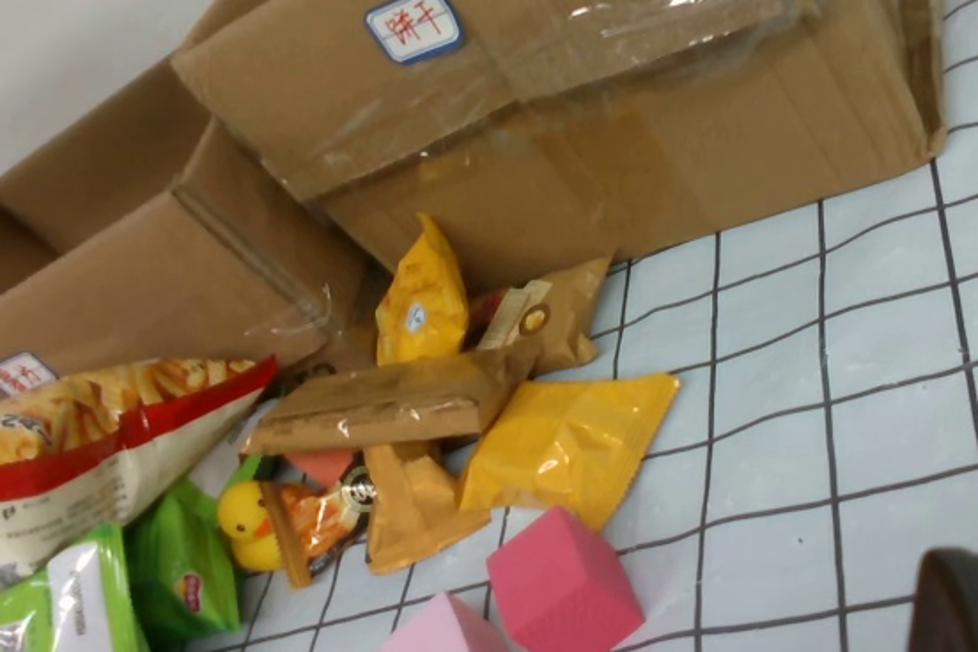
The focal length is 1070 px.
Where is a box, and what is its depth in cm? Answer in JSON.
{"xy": [667, 68], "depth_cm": 40.5}
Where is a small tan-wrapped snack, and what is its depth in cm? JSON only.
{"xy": [415, 520], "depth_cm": 45.3}
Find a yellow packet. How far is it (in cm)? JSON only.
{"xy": [569, 442], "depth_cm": 41.4}
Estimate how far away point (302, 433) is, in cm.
45.8
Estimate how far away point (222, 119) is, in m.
0.468
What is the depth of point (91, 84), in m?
0.676
